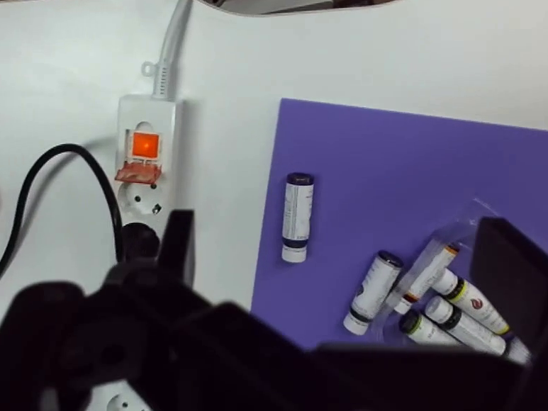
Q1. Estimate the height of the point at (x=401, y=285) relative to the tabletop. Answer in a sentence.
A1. Relative to the tabletop, the height of the point at (x=401, y=285) is 0.023 meters.

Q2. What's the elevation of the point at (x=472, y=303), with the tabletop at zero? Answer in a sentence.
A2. Measured up from the tabletop, the point at (x=472, y=303) is at 0.027 meters.

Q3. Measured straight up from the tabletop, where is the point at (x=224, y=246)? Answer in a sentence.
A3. Relative to the tabletop, the height of the point at (x=224, y=246) is 0.000 meters.

